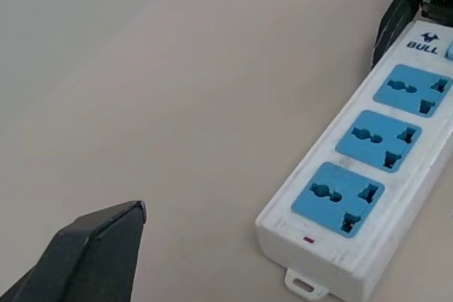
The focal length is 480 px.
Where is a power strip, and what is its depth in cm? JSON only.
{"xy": [338, 219], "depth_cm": 21.9}
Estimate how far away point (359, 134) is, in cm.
25.1
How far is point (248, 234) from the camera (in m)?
0.257
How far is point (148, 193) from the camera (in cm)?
28.4
